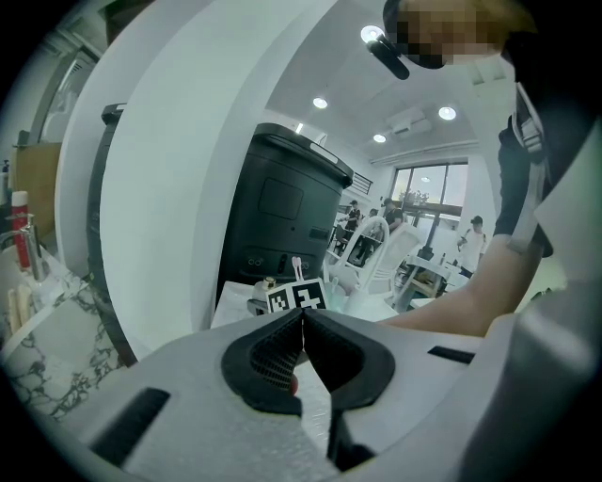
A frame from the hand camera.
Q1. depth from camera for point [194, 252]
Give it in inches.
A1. 7.6 inches

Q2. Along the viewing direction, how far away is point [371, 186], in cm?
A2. 620.2 centimetres

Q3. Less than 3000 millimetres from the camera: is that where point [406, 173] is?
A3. nope

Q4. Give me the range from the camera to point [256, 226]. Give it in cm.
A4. 49.5 centimetres

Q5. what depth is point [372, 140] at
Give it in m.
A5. 4.756 metres

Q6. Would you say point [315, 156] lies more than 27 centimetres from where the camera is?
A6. yep

